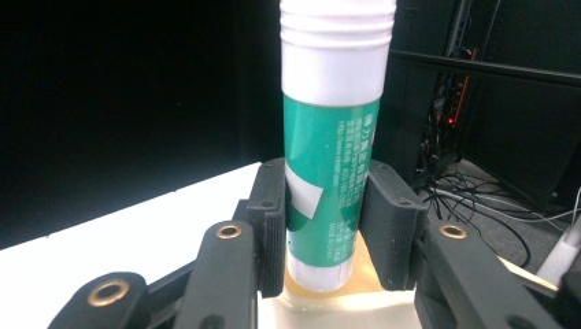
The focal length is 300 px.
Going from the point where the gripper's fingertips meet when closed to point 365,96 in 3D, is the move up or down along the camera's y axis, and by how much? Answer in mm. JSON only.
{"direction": "up", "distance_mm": 22}

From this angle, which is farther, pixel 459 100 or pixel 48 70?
pixel 459 100

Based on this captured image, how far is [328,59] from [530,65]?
178.0 centimetres

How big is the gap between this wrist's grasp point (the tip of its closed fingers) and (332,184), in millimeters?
33

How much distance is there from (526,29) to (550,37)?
119 millimetres

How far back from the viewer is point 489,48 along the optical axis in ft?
5.118

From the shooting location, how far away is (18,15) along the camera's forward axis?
68.3cm

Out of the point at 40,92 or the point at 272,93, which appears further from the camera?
the point at 272,93

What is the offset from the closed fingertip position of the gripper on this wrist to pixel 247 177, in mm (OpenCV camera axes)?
(-68, 12, 299)

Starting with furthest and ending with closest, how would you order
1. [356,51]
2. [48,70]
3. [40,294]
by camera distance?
[48,70], [40,294], [356,51]

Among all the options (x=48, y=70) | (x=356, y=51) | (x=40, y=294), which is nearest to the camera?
(x=356, y=51)

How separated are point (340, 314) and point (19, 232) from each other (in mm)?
1069

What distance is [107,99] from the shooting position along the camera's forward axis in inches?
33.52

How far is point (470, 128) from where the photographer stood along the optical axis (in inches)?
69.40

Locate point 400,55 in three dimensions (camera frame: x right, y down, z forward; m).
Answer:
(0.360, -0.355, 0.968)

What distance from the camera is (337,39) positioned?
0.061 m

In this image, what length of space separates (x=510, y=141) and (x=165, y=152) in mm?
1630

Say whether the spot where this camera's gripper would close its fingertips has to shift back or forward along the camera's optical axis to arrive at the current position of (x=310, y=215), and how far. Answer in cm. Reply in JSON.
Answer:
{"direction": "back", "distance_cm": 2.5}

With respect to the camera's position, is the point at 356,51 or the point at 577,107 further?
the point at 577,107

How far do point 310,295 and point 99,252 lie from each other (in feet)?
0.862

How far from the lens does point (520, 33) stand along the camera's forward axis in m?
1.410

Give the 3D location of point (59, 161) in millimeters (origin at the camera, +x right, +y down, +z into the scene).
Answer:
(-645, -9, 827)

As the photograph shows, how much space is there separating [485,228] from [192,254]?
5.127 ft

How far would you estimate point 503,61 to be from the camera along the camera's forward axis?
4.914 feet

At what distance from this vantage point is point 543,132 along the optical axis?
1342 millimetres

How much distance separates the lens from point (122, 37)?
0.825 meters

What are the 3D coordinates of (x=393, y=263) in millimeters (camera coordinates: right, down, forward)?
(27, 26, 78)
